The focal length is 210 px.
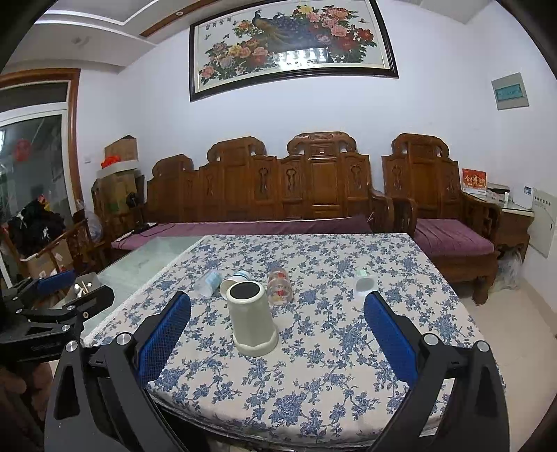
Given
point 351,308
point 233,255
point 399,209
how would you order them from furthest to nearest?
point 399,209 > point 233,255 > point 351,308

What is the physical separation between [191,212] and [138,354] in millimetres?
1926

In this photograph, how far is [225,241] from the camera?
0.97 metres

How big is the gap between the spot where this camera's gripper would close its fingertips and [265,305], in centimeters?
24.8

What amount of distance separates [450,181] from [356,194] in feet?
2.69

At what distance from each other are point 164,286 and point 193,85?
1861mm

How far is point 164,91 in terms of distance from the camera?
162.0 cm

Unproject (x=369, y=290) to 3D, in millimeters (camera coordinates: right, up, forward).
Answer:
(235, -142, 498)

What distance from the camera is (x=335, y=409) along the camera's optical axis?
0.24 metres

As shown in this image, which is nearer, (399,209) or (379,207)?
(399,209)

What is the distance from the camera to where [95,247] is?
144.9 centimetres

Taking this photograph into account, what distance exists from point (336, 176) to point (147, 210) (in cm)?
188.2

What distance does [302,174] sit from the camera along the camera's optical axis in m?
1.56

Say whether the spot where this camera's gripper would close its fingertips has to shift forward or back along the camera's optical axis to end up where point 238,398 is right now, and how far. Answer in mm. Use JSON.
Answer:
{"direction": "forward", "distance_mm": 148}

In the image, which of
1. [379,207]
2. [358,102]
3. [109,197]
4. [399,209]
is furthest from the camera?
[109,197]

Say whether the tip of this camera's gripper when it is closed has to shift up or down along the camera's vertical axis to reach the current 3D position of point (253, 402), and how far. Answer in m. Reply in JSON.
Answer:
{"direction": "down", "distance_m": 0.238}

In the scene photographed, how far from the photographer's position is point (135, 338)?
0.07 meters

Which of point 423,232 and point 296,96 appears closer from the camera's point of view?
point 423,232

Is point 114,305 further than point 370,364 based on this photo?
Yes

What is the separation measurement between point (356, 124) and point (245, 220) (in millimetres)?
1161

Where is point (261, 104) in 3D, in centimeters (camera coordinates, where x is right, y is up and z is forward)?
(-12.4, 105.1, 150.9)

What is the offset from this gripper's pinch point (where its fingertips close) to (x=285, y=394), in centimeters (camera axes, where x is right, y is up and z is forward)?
(1.3, -22.8, 15.2)

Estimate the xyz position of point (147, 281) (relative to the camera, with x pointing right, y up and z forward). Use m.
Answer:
(-0.478, -0.172, 0.671)

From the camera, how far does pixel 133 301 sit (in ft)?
1.79

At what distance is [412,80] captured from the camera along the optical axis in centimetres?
112.6

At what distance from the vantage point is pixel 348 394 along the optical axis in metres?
0.26

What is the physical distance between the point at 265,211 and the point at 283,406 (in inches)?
58.00
